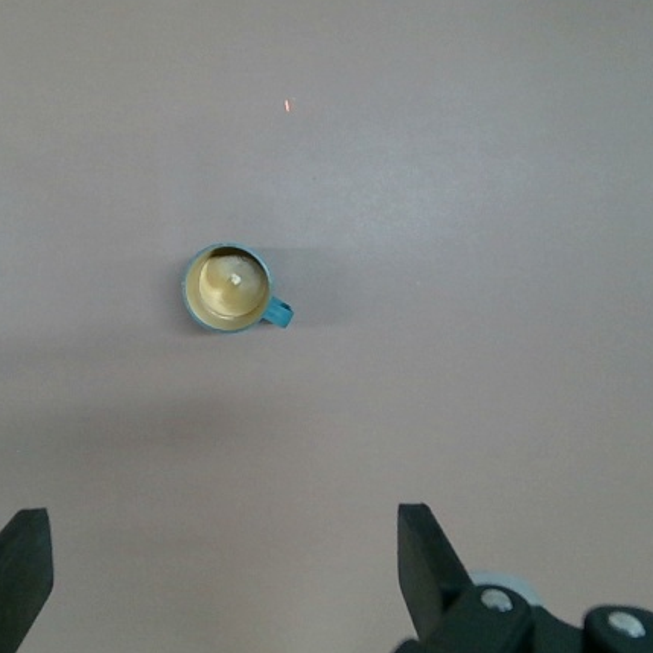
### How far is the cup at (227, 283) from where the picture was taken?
62.6 cm

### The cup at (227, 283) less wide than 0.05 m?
no

